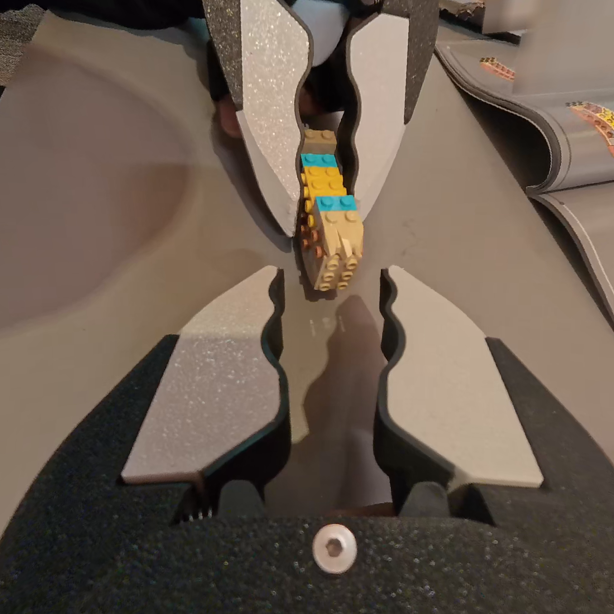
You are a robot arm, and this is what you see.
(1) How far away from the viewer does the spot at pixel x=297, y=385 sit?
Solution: Its depth is about 16.2 cm.
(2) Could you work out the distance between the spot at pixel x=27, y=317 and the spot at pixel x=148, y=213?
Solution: roughly 7.0 cm
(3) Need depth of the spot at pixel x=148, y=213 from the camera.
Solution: It's roughly 19.2 cm from the lens.
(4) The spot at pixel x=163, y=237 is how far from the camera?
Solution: It's 18.7 cm away.
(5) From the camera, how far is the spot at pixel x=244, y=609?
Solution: Estimated at 4.6 cm.
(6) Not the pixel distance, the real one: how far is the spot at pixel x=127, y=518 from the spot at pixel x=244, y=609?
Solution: Estimated: 2.4 cm.
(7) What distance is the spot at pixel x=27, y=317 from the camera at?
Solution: Estimated at 16.5 cm.
